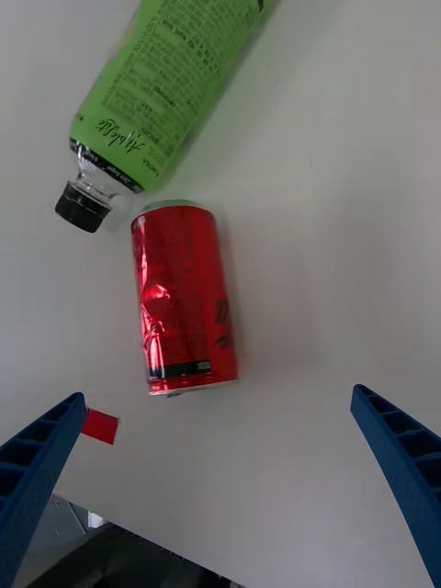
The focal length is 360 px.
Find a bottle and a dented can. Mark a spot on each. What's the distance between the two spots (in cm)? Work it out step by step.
Bottle: pixel (161, 87), depth ≈ 20.8 cm
Dented can: pixel (184, 299), depth ≈ 19.0 cm
Offset in the image plane ≈ 12.4 cm
Depth offset = 20.8 − 19.0 = 1.8 cm
Total distance = √(offset in the image plane² + depth offset²) = √(12.4² + 1.8²) = 12.5 cm
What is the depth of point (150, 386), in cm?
19.2
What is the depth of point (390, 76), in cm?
21.5
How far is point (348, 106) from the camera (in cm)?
22.2
